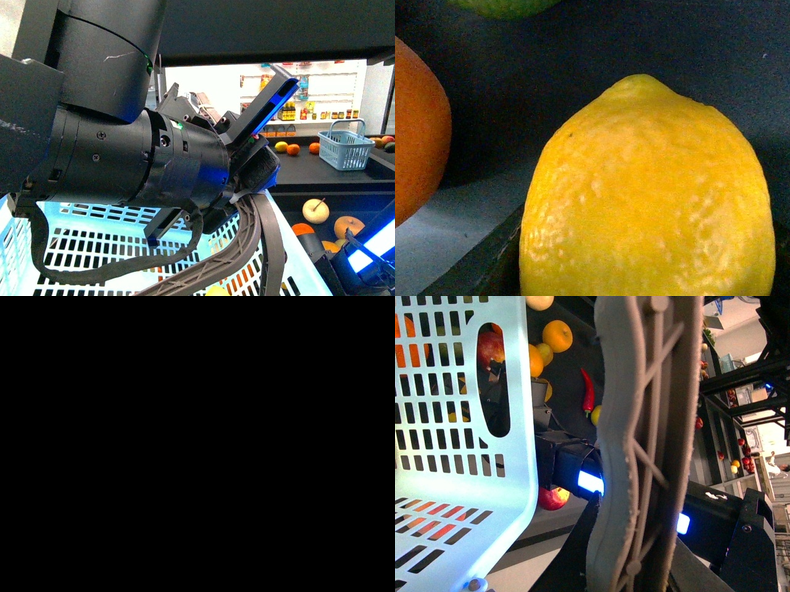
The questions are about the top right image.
**Question:** what is distance between the lemon at column 648, row 214 and the point at column 408, row 53
[A] 10.8 cm
[B] 21.7 cm
[C] 5.3 cm
[D] 43.9 cm
**Answer:** [A]

**Question:** Would you say the lemon at column 648, row 214 sits under 4 cm away from the camera?
[A] Yes
[B] No
**Answer:** [B]

**Question:** Depth-wise, the point at column 768, row 197 or the point at column 656, row 24: which comes first?
[A] the point at column 656, row 24
[B] the point at column 768, row 197
**Answer:** [B]

**Question:** Give me the depth of the point at column 601, row 181.
[A] 28.3 cm
[B] 59.4 cm
[C] 6.4 cm
[D] 13.5 cm
**Answer:** [C]

**Question:** Find the distance between the point at column 545, row 199 and the camera.
[A] 6.9 cm
[B] 13.5 cm
[C] 3.6 cm
**Answer:** [A]

